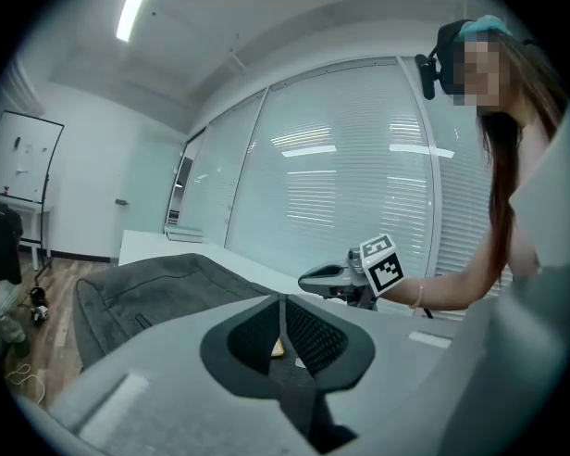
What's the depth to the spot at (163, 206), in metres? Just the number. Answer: 1.998
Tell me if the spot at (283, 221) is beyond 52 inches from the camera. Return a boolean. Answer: False
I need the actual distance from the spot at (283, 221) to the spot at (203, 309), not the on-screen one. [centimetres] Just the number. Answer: 56.0
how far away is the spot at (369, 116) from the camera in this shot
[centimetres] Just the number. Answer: 53.3
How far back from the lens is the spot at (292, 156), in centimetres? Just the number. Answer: 74.5
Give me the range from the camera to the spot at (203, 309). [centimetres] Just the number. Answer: 20.7
